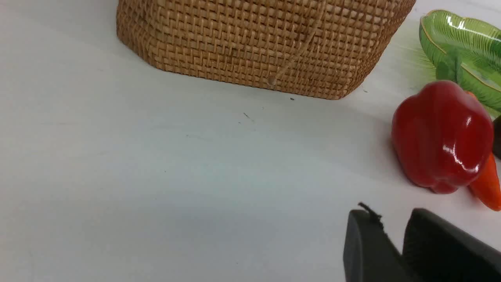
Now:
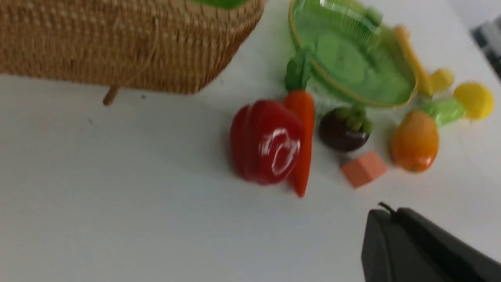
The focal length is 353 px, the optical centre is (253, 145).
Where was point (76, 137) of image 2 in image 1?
[234, 126]
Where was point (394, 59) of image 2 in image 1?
out of view
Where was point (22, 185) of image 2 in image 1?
[189, 161]
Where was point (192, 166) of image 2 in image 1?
[353, 165]
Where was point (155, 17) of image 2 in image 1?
out of view
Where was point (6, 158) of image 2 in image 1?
[173, 136]
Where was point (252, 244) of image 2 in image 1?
hidden
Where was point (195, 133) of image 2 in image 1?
[347, 136]
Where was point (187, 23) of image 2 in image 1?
out of view
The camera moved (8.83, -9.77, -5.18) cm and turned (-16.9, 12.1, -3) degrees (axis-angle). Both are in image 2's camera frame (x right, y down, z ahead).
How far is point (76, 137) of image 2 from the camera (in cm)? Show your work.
Match in image 1: (234, 126)
Lens distortion: small
Without the rotation = (234, 126) rotated by (16.9, -12.1, 3) degrees = (157, 10)
Disparity in y = 10 − 137 = -127 px
Pixels from centre = 10 − 145 = -135 px
Depth = (focal length × move down − pixels from centre × move ahead) ÷ disparity = (353 × (-9.77) − (-135) × (-5.18)) ÷ (-127) = (-3448.81 − 699.3) ÷ (-127) = -4148.11 ÷ (-127) = 32.7 cm
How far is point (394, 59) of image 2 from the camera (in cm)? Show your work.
Match in image 1: out of view, so can't triangulate
Depth ≈ 64.6 cm
